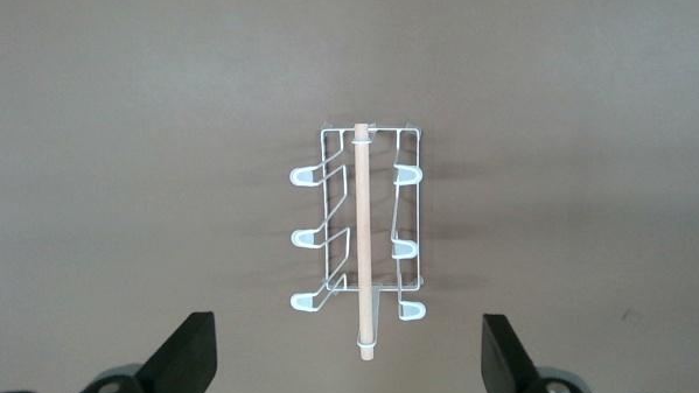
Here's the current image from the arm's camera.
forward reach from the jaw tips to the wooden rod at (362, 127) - 0.287 m
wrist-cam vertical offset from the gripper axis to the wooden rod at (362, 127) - up by 0.079 m
